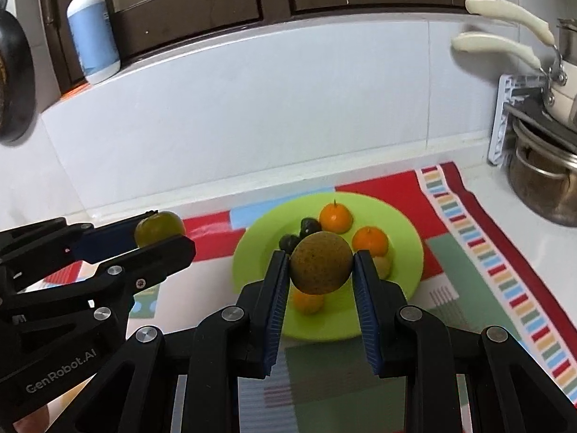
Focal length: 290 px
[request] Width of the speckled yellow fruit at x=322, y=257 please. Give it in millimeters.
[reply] Just about 25 millimeters.
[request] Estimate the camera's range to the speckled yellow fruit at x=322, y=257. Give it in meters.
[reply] Roughly 0.111 meters from the viewpoint.
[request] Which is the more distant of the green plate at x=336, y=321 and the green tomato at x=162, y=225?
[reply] My answer is the green plate.
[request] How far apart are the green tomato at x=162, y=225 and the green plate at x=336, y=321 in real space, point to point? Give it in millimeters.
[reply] About 191 millimeters.
